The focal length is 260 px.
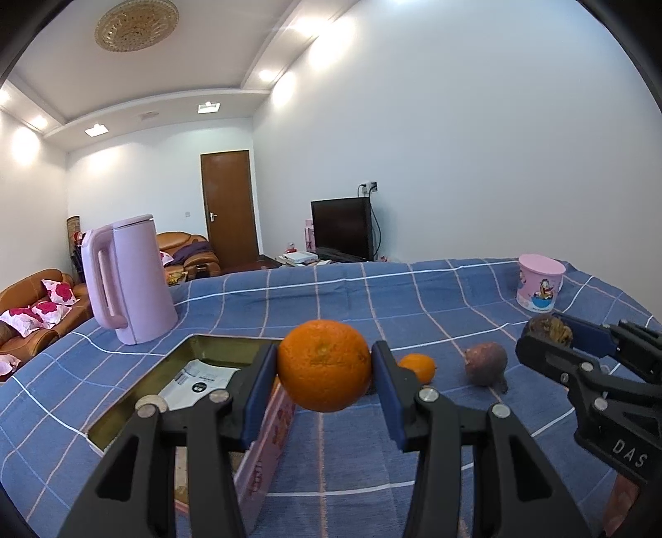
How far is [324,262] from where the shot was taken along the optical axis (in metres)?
2.09

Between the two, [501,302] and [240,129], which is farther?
[240,129]

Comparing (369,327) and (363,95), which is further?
(363,95)

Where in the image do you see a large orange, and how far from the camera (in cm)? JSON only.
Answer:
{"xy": [325, 366], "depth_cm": 10.2}

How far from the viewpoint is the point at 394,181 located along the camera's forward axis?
1517 mm

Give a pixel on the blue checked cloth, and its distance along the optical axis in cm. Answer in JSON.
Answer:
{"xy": [414, 315], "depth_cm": 38.8}

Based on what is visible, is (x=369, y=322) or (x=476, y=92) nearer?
(x=369, y=322)

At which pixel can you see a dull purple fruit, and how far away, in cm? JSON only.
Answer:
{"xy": [486, 365], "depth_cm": 19.9}

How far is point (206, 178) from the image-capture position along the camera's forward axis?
12.051ft

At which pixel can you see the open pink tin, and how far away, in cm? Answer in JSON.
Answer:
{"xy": [265, 447], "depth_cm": 14.4}

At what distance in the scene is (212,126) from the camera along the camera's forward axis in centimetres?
348.4

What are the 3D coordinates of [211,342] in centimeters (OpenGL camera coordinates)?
(-13.8, -7.3, -28.4)

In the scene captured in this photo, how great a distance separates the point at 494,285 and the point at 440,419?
0.47m

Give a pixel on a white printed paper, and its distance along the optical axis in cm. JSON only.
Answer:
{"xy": [195, 383], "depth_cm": 25.4}

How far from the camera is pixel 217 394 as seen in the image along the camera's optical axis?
75 millimetres

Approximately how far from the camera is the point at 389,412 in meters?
0.08

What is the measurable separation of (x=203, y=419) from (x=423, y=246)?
1.55 m

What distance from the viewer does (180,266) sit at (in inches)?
115.14

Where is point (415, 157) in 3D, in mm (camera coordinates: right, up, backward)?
(548, 753, -1319)

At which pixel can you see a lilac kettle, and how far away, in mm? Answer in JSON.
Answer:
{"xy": [133, 286], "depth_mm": 332}

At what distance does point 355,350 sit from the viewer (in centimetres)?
11.0

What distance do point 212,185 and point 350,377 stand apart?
4.45 m

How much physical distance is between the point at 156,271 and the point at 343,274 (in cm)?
34.0
